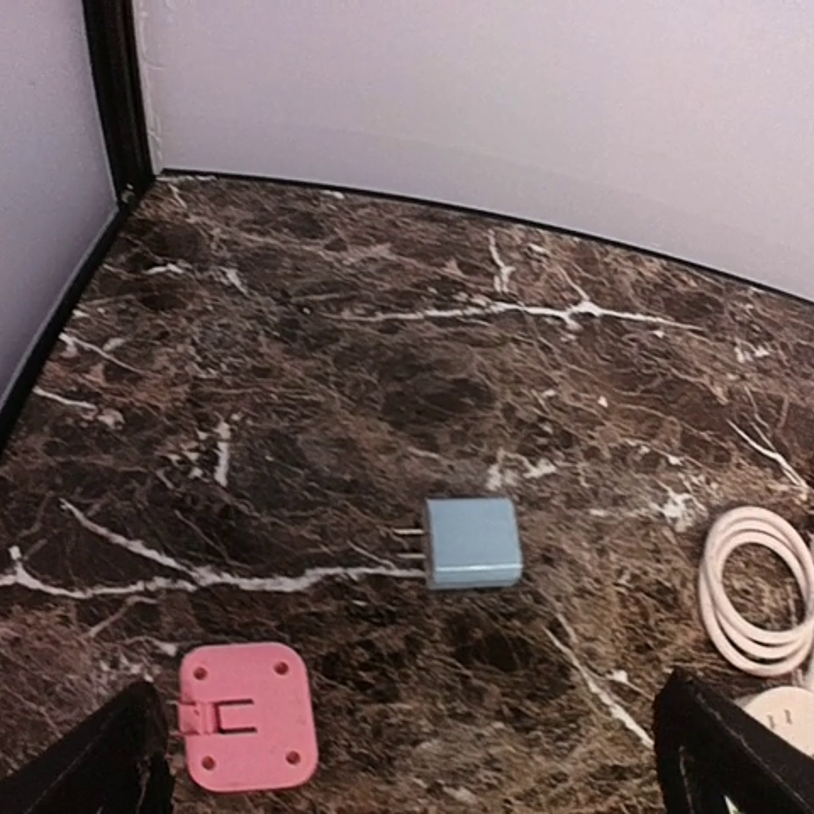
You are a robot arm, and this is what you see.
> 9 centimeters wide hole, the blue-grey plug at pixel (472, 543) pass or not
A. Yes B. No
A. Yes
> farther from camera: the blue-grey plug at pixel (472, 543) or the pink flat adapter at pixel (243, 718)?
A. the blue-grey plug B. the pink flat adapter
A. the blue-grey plug
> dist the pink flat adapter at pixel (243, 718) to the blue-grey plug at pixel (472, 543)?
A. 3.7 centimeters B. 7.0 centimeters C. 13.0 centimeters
C. 13.0 centimeters
